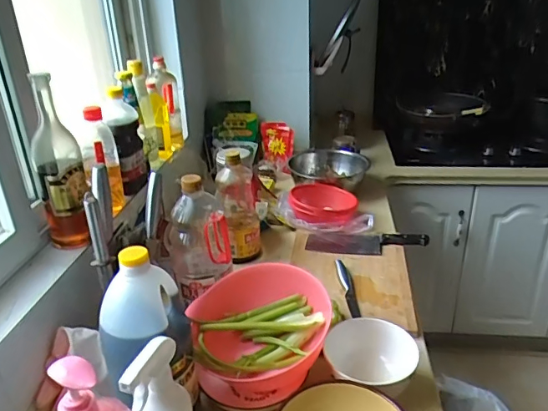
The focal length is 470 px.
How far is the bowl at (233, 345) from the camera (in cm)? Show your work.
Edge pixels: (258, 263), (258, 409)
Physical size ~ 23.7 cm
Size in the image = 409 - 263 = 146 px
Distance = focal length * physical size / size in the image = 470 * 23.7 / 146 = 76.3 cm
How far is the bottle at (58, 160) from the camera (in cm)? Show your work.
Edge pixels: (39, 73), (75, 248)
Physical size ~ 29.1 cm
Size in the image = sqrt((75 - 39)**2 + (248 - 73)**2) = 179 px
Distance = focal length * physical size / size in the image = 470 * 29.1 / 179 = 76.4 cm
